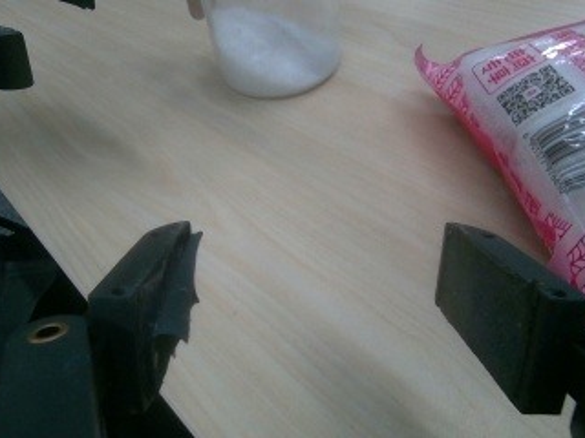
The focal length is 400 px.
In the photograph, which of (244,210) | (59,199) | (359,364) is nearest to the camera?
(359,364)

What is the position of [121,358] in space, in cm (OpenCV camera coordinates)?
(-2.9, 2.4, 6.6)

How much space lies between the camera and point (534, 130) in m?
0.147

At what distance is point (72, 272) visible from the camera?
179 millimetres

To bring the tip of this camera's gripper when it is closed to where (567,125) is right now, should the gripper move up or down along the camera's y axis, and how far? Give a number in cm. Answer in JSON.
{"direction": "up", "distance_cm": 3.9}

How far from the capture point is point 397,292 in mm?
155

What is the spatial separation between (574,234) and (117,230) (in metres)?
0.187

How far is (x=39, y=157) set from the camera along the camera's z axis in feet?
0.774

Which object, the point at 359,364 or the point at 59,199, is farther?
the point at 59,199

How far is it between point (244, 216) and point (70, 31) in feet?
0.954

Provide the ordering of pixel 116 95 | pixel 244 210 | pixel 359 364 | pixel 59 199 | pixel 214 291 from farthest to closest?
1. pixel 116 95
2. pixel 59 199
3. pixel 244 210
4. pixel 214 291
5. pixel 359 364

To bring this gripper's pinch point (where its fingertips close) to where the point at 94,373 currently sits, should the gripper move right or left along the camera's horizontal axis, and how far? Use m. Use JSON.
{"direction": "left", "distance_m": 0.034}

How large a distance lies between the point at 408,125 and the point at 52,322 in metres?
0.195

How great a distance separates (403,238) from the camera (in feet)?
0.559

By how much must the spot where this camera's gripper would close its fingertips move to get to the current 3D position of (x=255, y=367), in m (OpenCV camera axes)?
(-0.018, 0.047, 0.030)

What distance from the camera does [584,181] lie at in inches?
5.15

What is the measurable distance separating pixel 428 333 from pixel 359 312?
2.5 cm

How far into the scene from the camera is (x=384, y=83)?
9.55 inches

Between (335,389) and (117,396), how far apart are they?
3.36 inches

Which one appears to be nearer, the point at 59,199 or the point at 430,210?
the point at 430,210

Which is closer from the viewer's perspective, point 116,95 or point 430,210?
point 430,210

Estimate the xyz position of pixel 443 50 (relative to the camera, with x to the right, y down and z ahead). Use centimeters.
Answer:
(9.7, -10.9, 25.9)

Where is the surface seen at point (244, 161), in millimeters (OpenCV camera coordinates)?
(-26, -31, 212)

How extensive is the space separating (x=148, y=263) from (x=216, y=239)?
0.105 meters

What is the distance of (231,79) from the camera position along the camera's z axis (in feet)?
0.805

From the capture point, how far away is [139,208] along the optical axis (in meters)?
0.199

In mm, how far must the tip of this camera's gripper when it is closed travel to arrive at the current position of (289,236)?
66
